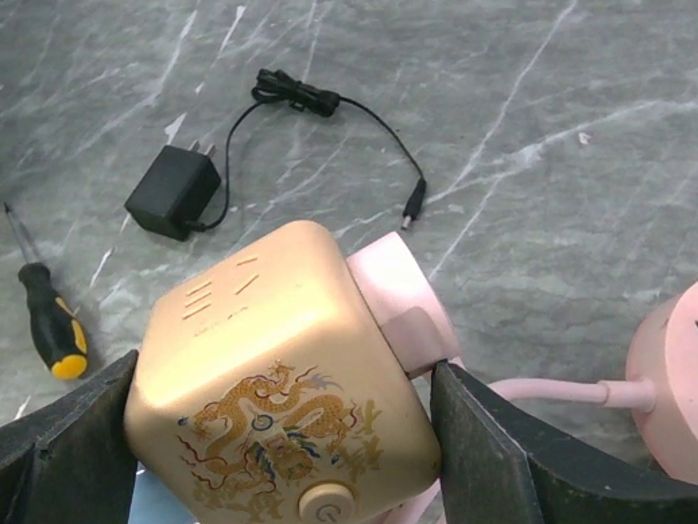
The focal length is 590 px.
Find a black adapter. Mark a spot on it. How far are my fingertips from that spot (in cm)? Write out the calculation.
Where the fingertips would meet: at (296, 375), depth: about 14.9 cm
Black adapter: at (167, 202), depth: about 33.7 cm
Forward = object depth - fingertip depth = 33.7 - 14.9 = 18.8 cm
Right of the fingertips: about -8.1 cm
Down from the fingertips: about -7.6 cm
Straight-line distance = sqrt(forward^2 + right^2 + down^2) = sqrt(18.8^2 + (-8.1)^2 + (-7.6)^2) = 21.8 cm
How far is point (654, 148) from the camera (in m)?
0.320
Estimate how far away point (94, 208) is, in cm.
38.2
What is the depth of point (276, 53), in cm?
41.7
